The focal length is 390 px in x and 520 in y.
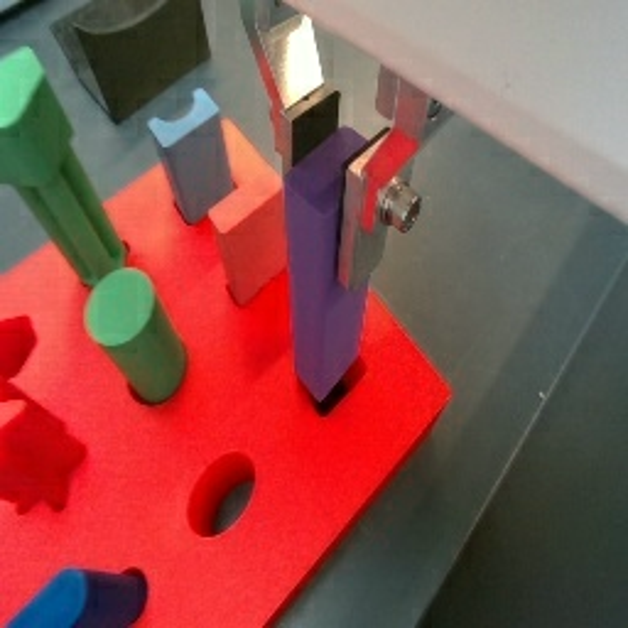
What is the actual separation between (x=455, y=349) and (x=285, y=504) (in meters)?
0.15

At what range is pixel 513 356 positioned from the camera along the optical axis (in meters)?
0.27

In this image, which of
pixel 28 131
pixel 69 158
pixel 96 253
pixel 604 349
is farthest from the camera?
pixel 604 349

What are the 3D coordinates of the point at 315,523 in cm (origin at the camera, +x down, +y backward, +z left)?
(7.6, -18.8, -0.4)

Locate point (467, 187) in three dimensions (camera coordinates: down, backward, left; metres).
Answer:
(-0.085, -0.335, -0.141)

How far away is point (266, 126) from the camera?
374 millimetres

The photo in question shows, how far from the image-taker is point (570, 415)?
0.746 feet

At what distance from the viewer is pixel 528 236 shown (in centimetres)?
31.2

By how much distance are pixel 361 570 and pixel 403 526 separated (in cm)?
3.2

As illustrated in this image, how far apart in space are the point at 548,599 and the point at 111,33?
43.1 cm

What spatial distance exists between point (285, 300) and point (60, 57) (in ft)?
1.28

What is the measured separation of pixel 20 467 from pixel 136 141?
0.903 ft

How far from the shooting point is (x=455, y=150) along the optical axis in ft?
1.16

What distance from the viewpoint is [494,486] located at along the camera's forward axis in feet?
0.78

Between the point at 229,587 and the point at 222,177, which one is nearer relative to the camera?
the point at 229,587

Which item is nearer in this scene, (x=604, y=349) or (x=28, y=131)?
(x=28, y=131)

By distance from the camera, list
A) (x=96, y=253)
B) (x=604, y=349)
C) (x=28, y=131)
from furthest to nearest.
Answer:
(x=604, y=349)
(x=96, y=253)
(x=28, y=131)

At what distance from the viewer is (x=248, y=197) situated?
202 mm

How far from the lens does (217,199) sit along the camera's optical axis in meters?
0.27

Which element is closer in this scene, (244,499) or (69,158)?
(69,158)

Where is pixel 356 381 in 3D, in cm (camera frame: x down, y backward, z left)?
(2.9, -23.2, -3.0)

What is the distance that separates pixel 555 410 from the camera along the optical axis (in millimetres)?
244

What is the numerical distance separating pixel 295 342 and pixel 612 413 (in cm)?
16.9
